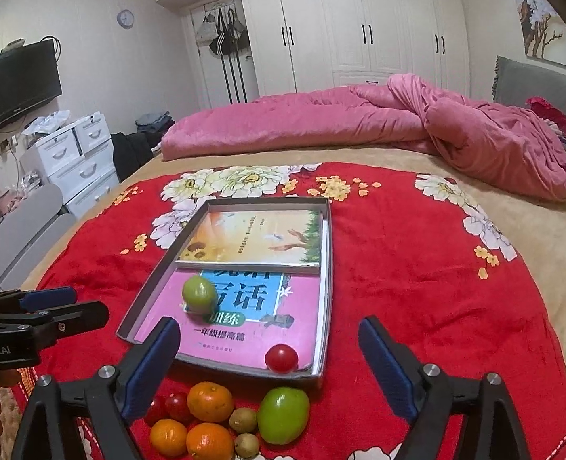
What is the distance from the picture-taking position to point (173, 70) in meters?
2.363

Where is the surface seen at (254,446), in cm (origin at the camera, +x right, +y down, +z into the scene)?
(-2.1, 17.7, 14.5)

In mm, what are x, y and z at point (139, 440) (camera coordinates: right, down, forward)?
(-139, 202, 143)

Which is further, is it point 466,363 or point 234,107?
point 234,107

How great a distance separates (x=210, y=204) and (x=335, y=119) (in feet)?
1.636

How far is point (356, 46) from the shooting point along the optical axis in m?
1.947

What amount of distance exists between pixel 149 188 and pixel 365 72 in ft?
8.167

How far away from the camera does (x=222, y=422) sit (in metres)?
0.168

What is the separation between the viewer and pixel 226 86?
2.957 metres

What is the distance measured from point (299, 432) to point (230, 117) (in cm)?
91.2

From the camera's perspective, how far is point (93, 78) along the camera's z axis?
1312 mm

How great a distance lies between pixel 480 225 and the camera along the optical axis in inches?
12.76

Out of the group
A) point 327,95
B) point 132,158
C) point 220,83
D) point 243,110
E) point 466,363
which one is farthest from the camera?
point 220,83

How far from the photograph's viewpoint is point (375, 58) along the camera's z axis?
198.5 cm

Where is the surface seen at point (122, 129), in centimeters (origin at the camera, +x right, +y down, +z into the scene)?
(-144.5, -95.7, 178.6)

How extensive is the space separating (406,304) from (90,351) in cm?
40.0

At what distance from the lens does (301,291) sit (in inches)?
11.48

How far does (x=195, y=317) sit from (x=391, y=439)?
24.7 cm

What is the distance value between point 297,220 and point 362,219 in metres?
0.105

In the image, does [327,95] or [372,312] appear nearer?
[372,312]

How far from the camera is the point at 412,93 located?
0.679 m

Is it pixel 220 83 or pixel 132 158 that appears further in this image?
pixel 220 83

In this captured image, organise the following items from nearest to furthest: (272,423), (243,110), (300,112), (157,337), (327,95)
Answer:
1. (157,337)
2. (272,423)
3. (300,112)
4. (243,110)
5. (327,95)
